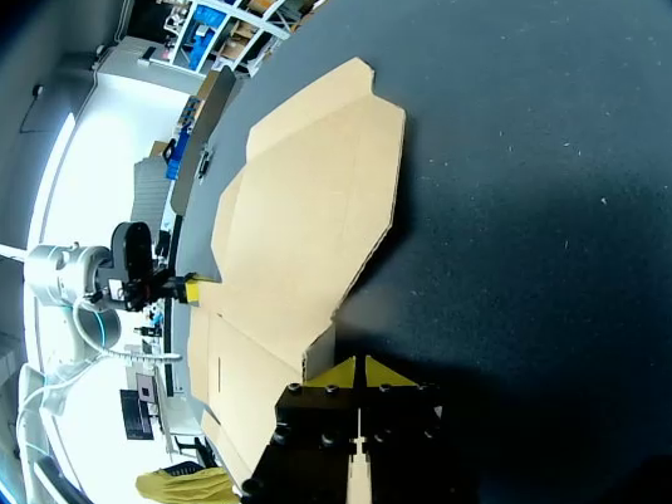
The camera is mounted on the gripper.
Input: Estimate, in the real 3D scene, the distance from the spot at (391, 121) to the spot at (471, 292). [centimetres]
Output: 9.4 cm.
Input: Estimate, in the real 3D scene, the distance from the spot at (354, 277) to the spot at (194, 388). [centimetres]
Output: 33.6 cm.
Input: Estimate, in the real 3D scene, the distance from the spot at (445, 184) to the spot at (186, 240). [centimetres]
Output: 63.1 cm.
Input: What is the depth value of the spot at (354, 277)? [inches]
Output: 4.8 in.
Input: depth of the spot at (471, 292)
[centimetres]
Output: 8.1 cm.
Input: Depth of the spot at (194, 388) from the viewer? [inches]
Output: 12.0 in.
